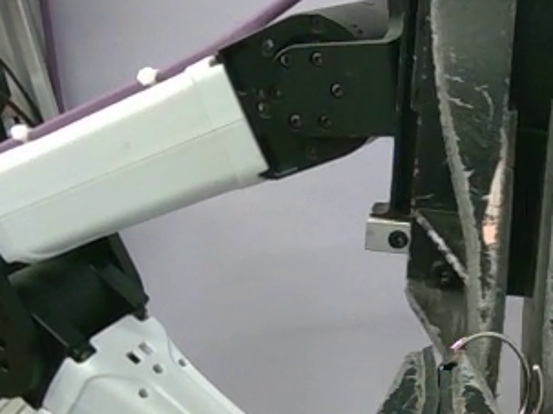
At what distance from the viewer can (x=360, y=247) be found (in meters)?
0.707

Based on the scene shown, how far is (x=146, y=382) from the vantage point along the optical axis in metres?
0.454

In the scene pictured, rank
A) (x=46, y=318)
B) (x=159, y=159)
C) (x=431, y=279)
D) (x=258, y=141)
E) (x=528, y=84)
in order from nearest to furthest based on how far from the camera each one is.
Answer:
1. (x=528, y=84)
2. (x=431, y=279)
3. (x=258, y=141)
4. (x=159, y=159)
5. (x=46, y=318)

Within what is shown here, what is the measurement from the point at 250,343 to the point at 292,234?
119 mm

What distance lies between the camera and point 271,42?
1.046 ft

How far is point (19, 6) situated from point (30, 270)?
31.2 cm

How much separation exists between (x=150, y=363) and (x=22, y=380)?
0.211ft

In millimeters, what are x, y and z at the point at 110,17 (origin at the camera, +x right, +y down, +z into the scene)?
(-128, -151, 696)

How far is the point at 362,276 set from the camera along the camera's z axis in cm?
71.6

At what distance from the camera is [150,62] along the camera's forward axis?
70.0cm

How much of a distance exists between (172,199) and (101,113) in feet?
0.162

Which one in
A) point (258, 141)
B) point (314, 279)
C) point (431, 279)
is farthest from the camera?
point (314, 279)

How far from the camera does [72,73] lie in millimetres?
718

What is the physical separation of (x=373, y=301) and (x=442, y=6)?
549mm

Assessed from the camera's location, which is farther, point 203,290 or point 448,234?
point 203,290

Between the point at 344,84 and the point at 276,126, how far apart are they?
0.042 metres

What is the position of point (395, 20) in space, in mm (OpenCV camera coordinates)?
(44, -68, 295)

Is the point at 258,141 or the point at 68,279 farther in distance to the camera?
the point at 68,279

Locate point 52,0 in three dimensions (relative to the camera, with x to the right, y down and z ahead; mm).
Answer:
(-173, -164, 703)

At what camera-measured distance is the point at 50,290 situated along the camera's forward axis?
1.483 feet

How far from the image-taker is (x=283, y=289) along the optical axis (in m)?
0.735

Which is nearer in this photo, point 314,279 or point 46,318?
point 46,318

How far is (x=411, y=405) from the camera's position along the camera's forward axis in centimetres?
10.8
